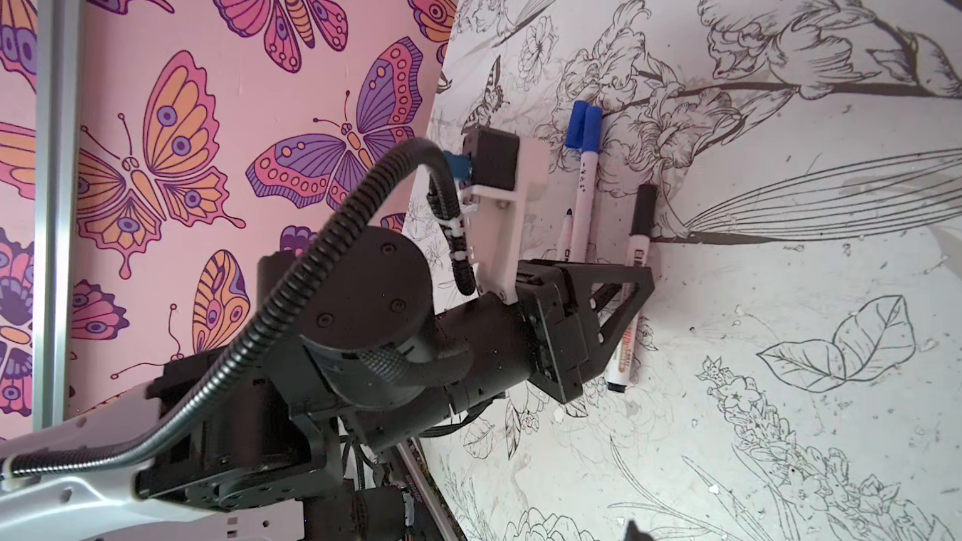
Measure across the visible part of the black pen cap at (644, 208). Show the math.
True size ≈ 3.3 cm
Endpoints: (641, 234), (648, 184)
Size in the image = √((648 − 641)² + (234 − 184)²) = 50 px
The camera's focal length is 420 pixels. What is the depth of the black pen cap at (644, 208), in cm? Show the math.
Distance from the camera = focal length × true size ÷ size in the image = 420 × 3.3 ÷ 50 = 27.7 cm
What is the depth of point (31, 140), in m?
0.462
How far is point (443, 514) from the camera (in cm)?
48.8
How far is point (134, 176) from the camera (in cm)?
51.6
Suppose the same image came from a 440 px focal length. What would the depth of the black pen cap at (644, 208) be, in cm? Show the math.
Distance from the camera = focal length × true size ÷ size in the image = 440 × 3.3 ÷ 50 = 29.0 cm
